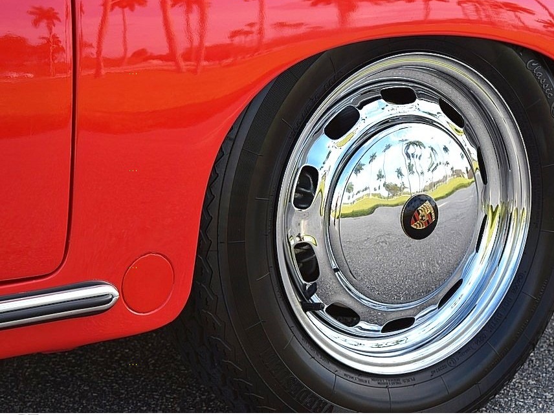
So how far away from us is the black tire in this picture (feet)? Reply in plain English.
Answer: The black tire sits about 4.4 feet away.
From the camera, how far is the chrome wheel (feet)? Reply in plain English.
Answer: About 4.7 feet.
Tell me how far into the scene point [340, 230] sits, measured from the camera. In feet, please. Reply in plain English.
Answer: 4.7 feet or so.
